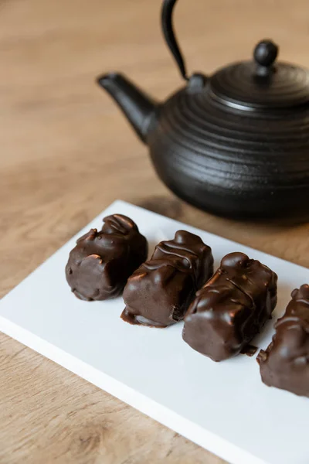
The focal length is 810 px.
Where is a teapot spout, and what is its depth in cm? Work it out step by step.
Location: (130, 102)
Opposite edges: (109, 73), (149, 129)
Apparent size = √((149 - 109)² + (129 - 73)²) = 69 px
Actual size ≈ 4.5 cm
Distance from the camera = focal length × actual size / apparent size = 810 × 4.5 / 69 = 52.8 cm
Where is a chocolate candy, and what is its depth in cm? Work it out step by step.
Location: (231, 307)
Opposite edges: (199, 352), (261, 264)
Apparent size = √((261 - 199)² + (352 - 264)²) = 108 px
Actual size ≈ 5.3 cm
Distance from the camera = focal length × actual size / apparent size = 810 × 5.3 / 108 = 39.8 cm
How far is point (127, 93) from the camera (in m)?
0.538
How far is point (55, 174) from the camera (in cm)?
57.2
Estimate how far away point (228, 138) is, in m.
0.464
